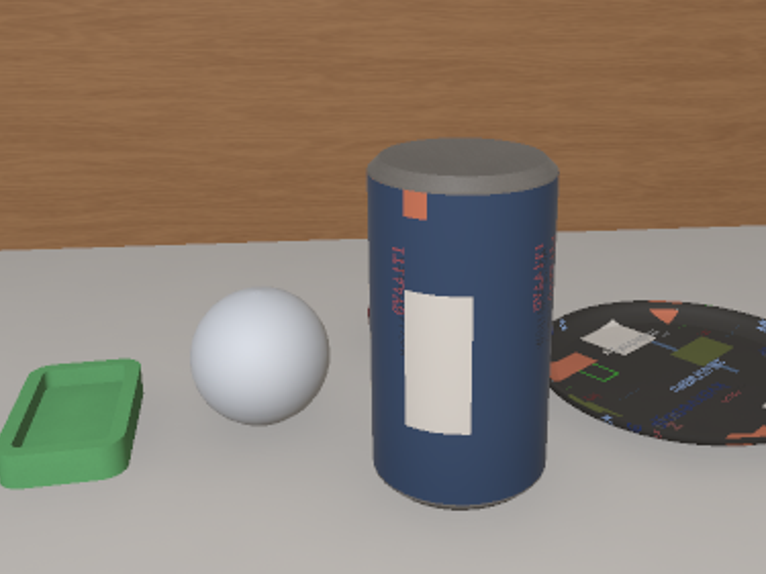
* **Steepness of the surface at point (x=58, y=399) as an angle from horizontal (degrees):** 0°
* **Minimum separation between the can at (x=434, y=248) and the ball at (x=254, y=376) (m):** 0.028 m
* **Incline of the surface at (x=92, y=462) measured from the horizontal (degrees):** 90°
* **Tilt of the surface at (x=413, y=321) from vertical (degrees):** 0°
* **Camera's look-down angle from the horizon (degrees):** 21°
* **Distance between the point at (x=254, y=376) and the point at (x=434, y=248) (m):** 0.104 m
